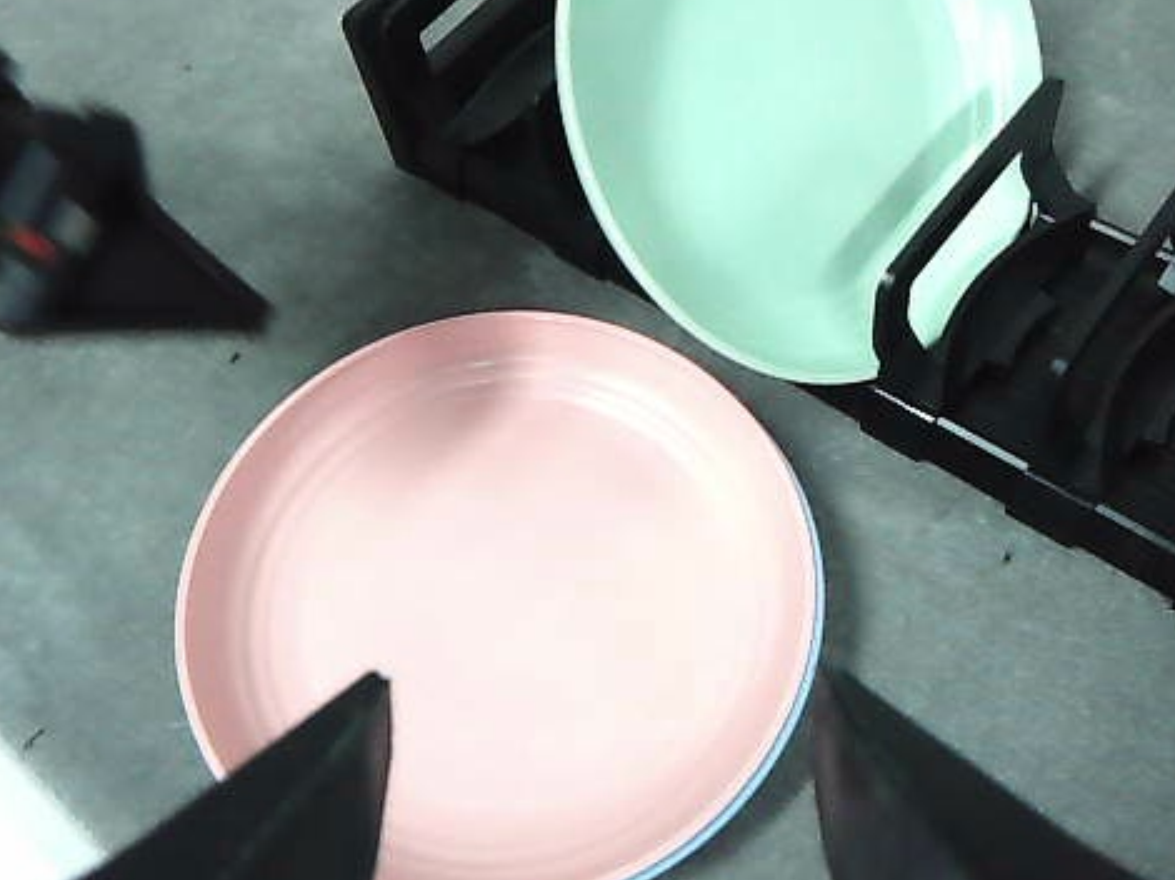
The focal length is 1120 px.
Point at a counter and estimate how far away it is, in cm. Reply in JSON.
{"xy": [103, 416], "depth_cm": 44.7}
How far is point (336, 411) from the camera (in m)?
0.401
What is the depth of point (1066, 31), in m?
0.485
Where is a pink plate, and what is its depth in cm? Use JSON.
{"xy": [503, 603], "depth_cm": 38.1}
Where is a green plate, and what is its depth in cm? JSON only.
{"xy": [788, 78], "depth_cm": 39.0}
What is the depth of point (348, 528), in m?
0.399
